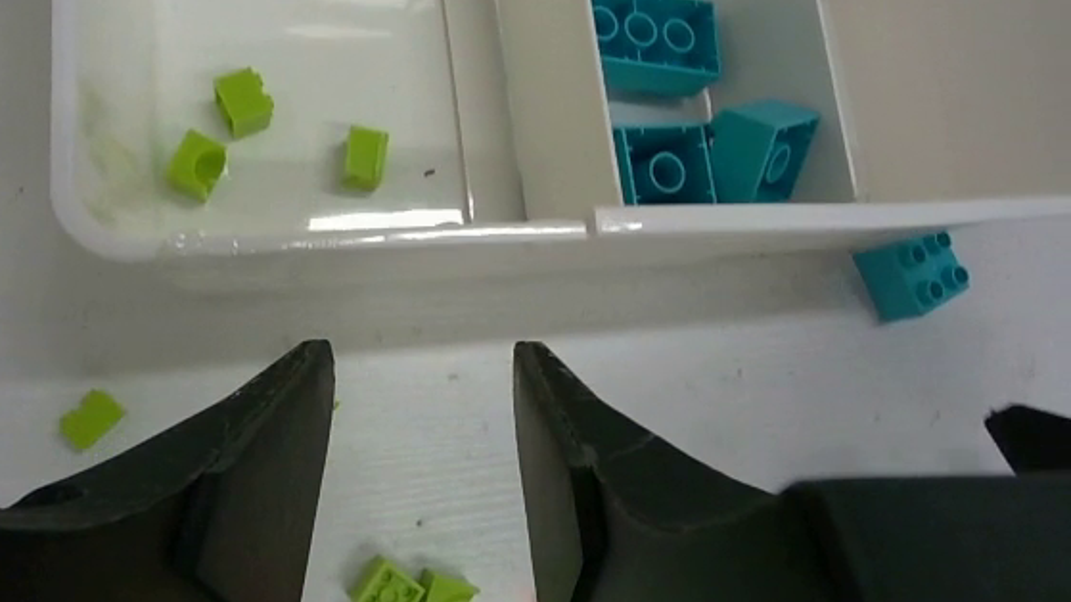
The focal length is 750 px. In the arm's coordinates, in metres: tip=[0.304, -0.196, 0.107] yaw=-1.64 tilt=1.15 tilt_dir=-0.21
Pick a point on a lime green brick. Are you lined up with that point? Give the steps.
Lime green brick: pixel (366, 144)
Where the gripper would land if lowered straight down: (354, 398)
Error right in the image ≈ -0.001 m
Error up in the image ≈ 0.080 m
Image right, in the arm's axes = (cos(yaw), sin(yaw)) = (cos(-1.64), sin(-1.64)) = (-0.069, -0.998)
Image up, in the arm's axes = (-sin(yaw), cos(yaw)) = (0.998, -0.069)
Move = error right · image right + error up · image up = -0.001 · (-0.069, -0.998) + 0.080 · (0.998, -0.069) = (0.080, -0.005) m
Target = tip + move = (0.304, -0.196) + (0.080, -0.005) = (0.384, -0.201) m
Distance to move = √(0.080² + (-0.005)²) = 0.080 m
Lined up (within 0.02 m)? 0.080 ≥ 0.02, so no
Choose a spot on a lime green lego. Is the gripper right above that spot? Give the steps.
Lime green lego: pixel (242, 100)
Where the gripper would land if lowered straight down: (354, 398)
Error right in the image ≈ -0.041 m
Error up in the image ≈ 0.089 m
Image right, in the arm's axes = (cos(yaw), sin(yaw)) = (cos(-1.64), sin(-1.64)) = (-0.069, -0.998)
Image up, in the arm's axes = (-sin(yaw), cos(yaw)) = (0.998, -0.069)
Move = error right · image right + error up · image up = -0.041 · (-0.069, -0.998) + 0.089 · (0.998, -0.069) = (0.092, 0.035) m
Target = tip + move = (0.304, -0.196) + (0.092, 0.035) = (0.396, -0.161) m
Distance to move = √(0.092² + 0.035²) = 0.098 m
Lined up (within 0.02 m)? 0.098 ≥ 0.02, so no
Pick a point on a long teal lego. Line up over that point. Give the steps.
Long teal lego: pixel (911, 275)
Where the gripper would land if lowered straight down: (354, 398)
Error right in the image ≈ 0.222 m
Error up in the image ≈ 0.051 m
Image right, in the arm's axes = (cos(yaw), sin(yaw)) = (cos(-1.64), sin(-1.64)) = (-0.069, -0.998)
Image up, in the arm's axes = (-sin(yaw), cos(yaw)) = (0.998, -0.069)
Move = error right · image right + error up · image up = 0.222 · (-0.069, -0.998) + 0.051 · (0.998, -0.069) = (0.036, -0.225) m
Target = tip + move = (0.304, -0.196) + (0.036, -0.225) = (0.340, -0.421) m
Distance to move = √(0.036² + (-0.225)²) = 0.228 m
Lined up before the move (within 0.02 m)? 0.228 ≥ 0.02, so no
